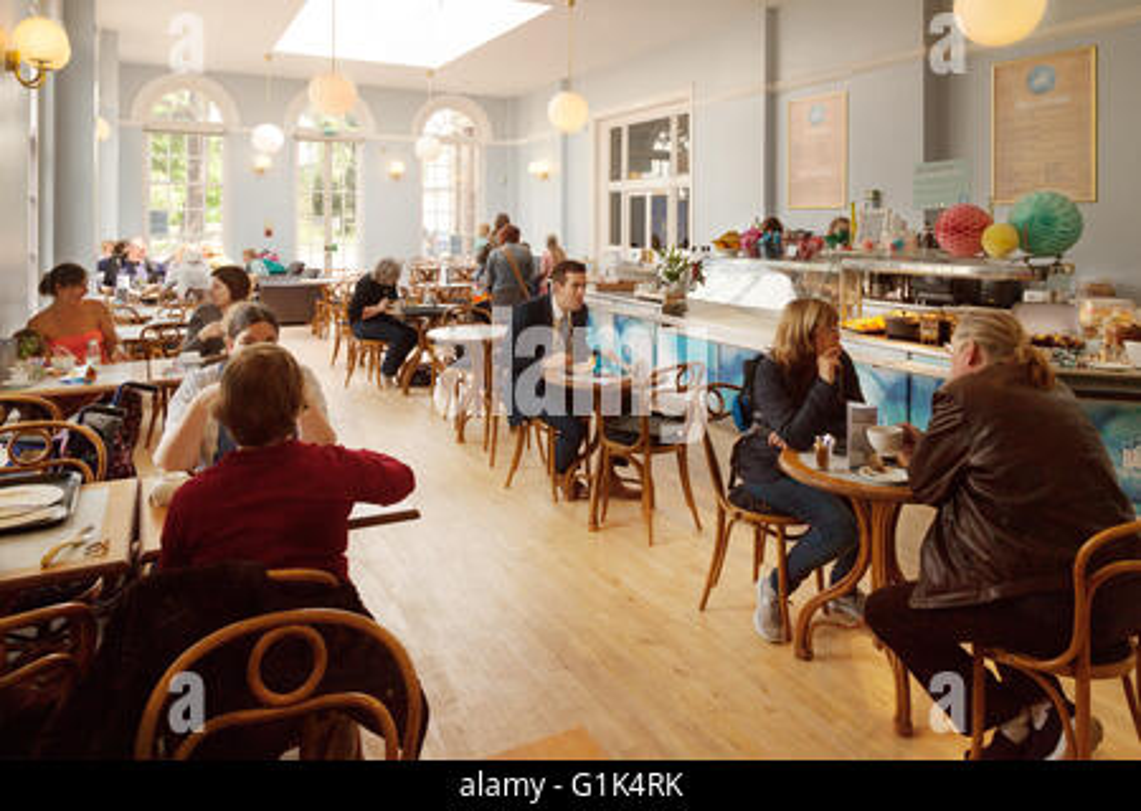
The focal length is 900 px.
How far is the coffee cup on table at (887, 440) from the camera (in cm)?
291.8
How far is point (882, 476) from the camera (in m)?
2.893
